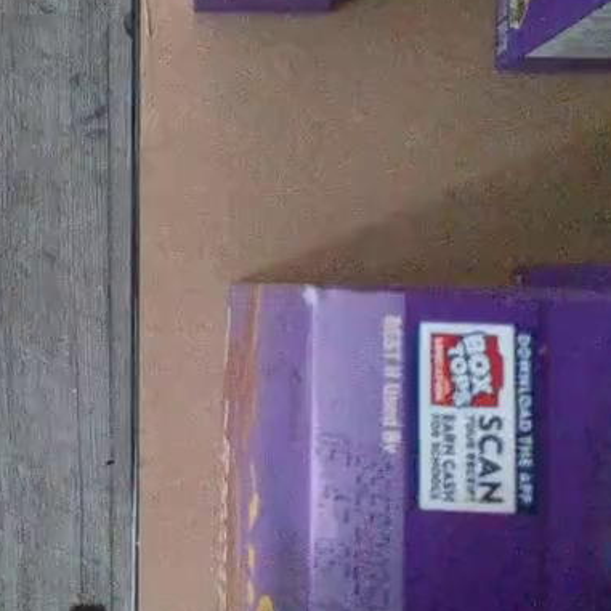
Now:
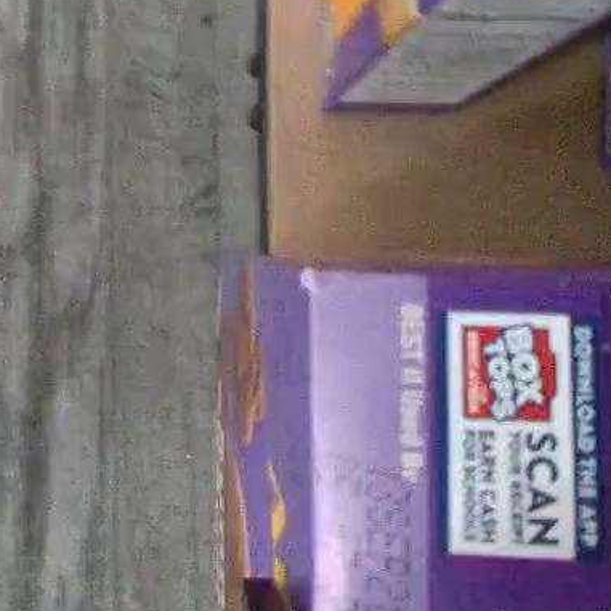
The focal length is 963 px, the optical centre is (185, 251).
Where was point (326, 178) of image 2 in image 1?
[197, 81]
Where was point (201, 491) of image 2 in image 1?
[89, 429]
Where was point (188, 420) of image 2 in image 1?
[75, 351]
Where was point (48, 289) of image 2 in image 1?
out of view
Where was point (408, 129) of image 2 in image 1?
[283, 28]
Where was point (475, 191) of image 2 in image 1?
[354, 95]
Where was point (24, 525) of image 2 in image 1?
out of view
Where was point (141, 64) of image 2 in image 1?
out of view
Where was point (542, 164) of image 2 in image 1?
[425, 66]
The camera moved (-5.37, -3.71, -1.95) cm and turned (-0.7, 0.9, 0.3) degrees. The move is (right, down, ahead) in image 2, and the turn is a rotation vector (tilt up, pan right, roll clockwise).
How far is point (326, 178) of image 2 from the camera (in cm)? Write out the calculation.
Match in image 1: (197, 81)
Lens distortion: small
Without the rotation = (197, 81) rotated by (0.7, -0.9, -0.3) degrees = (181, 69)
Disparity in x = 181 - 326 = -145 px
Pixels from centre = 181 - 185 = -4 px
Depth = (focal length * move right - pixels from centre * move ahead) / disparity = (963 * (-5.37) - (-4) * (-1.95)) / (-145) = (-5171.31 - 7.8) / (-145) = -5179.11 / (-145) = 35.7 cm
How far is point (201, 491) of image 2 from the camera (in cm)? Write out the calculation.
Match in image 1: (89, 429)
Lens distortion: small
Without the rotation = (89, 429) rotated by (0.7, -0.9, -0.3) degrees = (75, 418)
Disparity in x = 75 - 201 = -126 px
Pixels from centre = 75 - 185 = -110 px
Depth = (focal length * move right - pixels from centre * move ahead) / disparity = (963 * (-5.37) - (-110) * (-1.95)) / (-126) = (-5171.31 - 214.5) / (-126) = -5385.81 / (-126) = 42.7 cm
